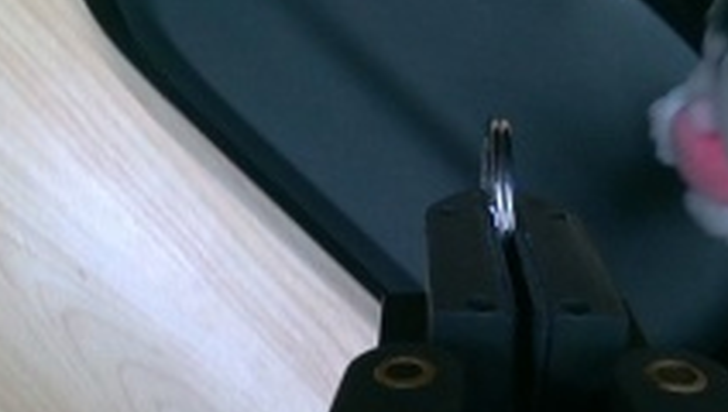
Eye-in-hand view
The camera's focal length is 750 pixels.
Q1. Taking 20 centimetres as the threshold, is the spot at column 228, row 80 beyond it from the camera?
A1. Yes

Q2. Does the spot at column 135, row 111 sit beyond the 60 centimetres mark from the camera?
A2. No

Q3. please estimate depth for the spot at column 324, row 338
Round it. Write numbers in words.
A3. Twenty-eight centimetres

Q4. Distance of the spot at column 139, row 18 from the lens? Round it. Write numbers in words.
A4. Thirty centimetres

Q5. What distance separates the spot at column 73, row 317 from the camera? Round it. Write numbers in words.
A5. Thirty centimetres

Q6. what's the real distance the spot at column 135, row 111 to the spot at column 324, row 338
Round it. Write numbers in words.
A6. Eleven centimetres

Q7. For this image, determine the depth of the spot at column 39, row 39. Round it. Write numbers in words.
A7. Thirty centimetres

